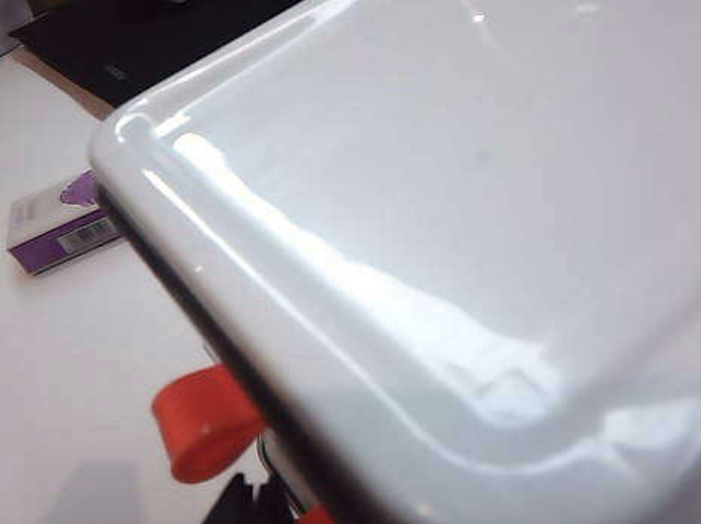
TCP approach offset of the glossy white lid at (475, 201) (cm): 2
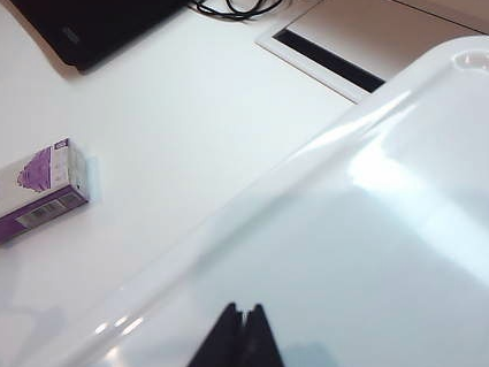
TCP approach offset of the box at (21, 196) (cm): 22
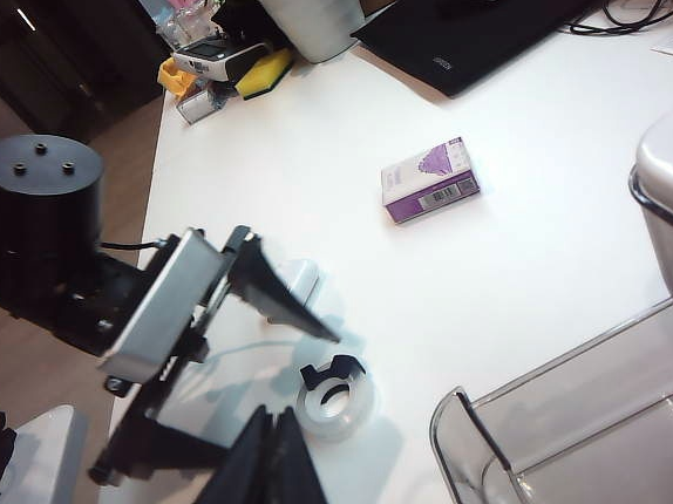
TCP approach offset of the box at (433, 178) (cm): 31
